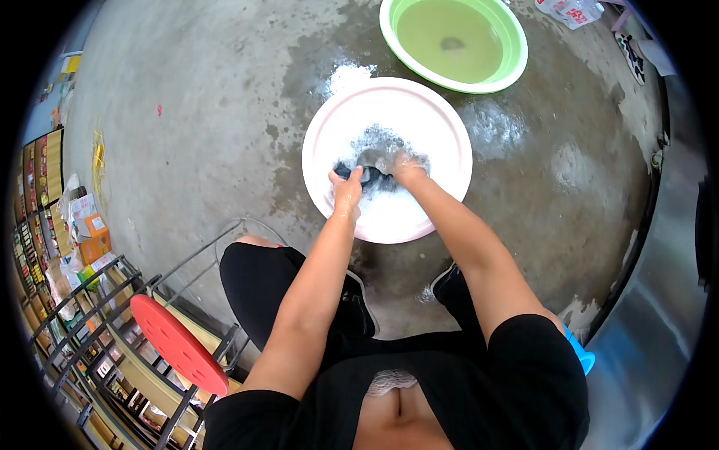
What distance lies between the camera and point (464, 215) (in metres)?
0.355

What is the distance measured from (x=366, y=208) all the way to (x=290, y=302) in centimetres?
27.4

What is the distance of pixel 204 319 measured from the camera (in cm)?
91.9

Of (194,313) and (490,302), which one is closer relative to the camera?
(490,302)

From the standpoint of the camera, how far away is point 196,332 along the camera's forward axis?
723 millimetres

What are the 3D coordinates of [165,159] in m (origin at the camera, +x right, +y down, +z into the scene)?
(-0.798, -0.297, 0.634)

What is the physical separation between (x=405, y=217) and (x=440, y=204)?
0.382 feet

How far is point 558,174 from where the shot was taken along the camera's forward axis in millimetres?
495

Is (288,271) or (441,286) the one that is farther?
(441,286)

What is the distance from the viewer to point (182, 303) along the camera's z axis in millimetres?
909

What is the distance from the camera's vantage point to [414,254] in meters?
0.652

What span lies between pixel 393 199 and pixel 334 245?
0.198m

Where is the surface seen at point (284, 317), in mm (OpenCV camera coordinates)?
(-119, 127, 318)

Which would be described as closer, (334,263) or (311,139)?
(334,263)

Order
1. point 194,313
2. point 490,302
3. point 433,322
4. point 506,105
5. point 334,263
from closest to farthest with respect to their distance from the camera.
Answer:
point 490,302
point 334,263
point 506,105
point 433,322
point 194,313

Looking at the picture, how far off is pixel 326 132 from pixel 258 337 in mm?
441

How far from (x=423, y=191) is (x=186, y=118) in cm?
83.9

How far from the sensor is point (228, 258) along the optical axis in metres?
0.383

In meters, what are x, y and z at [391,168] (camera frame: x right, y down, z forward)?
(0.060, -0.141, 0.486)

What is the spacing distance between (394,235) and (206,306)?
0.988 metres

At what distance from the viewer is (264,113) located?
0.549 m

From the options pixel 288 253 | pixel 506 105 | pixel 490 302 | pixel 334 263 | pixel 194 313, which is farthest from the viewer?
pixel 194 313

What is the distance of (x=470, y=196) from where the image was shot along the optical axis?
22.36 inches
